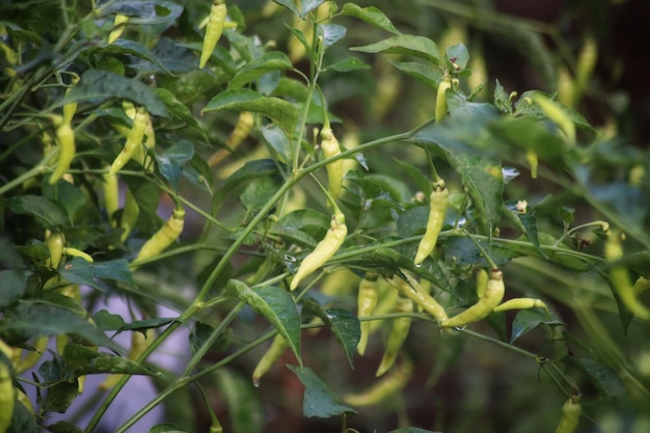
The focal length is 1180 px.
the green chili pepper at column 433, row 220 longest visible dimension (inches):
2
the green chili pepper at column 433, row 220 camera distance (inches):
27
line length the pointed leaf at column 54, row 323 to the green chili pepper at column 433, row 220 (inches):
9
